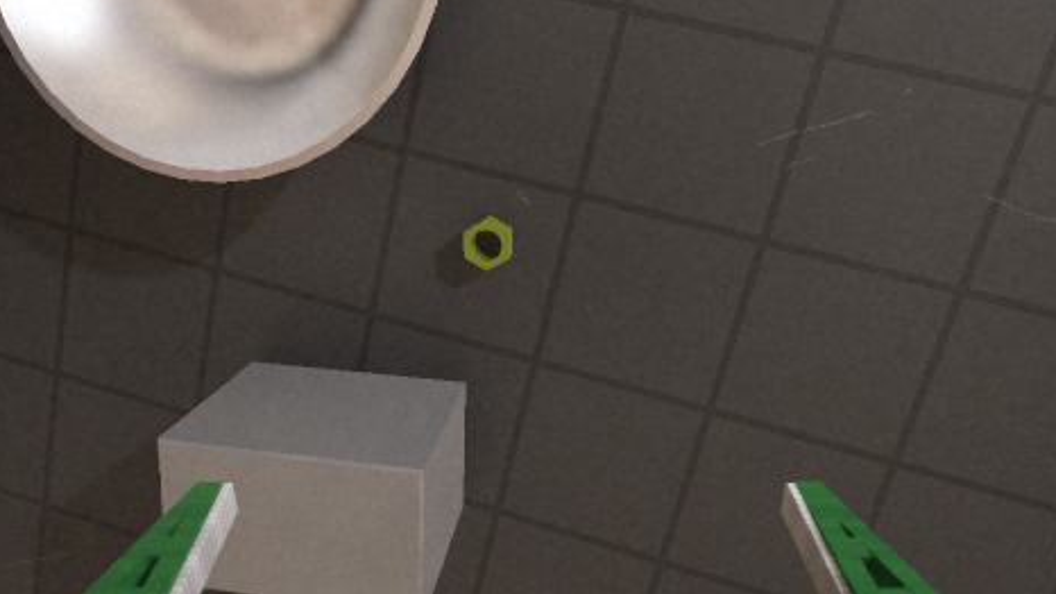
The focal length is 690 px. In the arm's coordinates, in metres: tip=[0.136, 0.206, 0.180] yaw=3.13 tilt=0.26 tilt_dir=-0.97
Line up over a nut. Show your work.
Nut: at (477, 252)
Going straight down, the gripper lands at: (562, 276)
Offset right in the image ≈ -0.025 m
Offset up in the image ≈ 0.007 m
Image right, in the arm's axes = (cos(yaw), sin(yaw)) = (cos(3.13), sin(3.13)) = (-1.000, 0.012)
Image up, in the arm's axes = (-sin(yaw), cos(yaw)) = (-0.012, -1.000)
Move = offset right × image right + offset up × image up = -0.025 × (-1.000, 0.012) + 0.007 × (-0.012, -1.000) = (0.025, -0.007) m
Goal = tip + move = (0.136, 0.206) + (0.025, -0.007) = (0.161, 0.199) m
Length of the move = √(0.025² + (-0.007)²) = 0.026 m
Already lined up (within 0.02 m)? 0.026 ≥ 0.02, so no
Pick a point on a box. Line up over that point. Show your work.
Box: at (327, 484)
Going straight down, the gripper lands at: (562, 276)
Offset right in the image ≈ -0.054 m
Offset up in the image ≈ -0.041 m
Image right, in the arm's axes = (cos(yaw), sin(yaw)) = (cos(3.13), sin(3.13)) = (-1.000, 0.012)
Image up, in the arm's axes = (-sin(yaw), cos(yaw)) = (-0.012, -1.000)
Move = offset right × image right + offset up × image up = -0.054 × (-1.000, 0.012) + (-0.041) × (-0.012, -1.000) = (0.054, 0.040) m
Goal = tip + move = (0.136, 0.206) + (0.054, 0.040) = (0.190, 0.246) m
Length of the move = √(0.054² + 0.040²) = 0.067 m
Already lined up (within 0.02 m)? 0.067 ≥ 0.02, so no
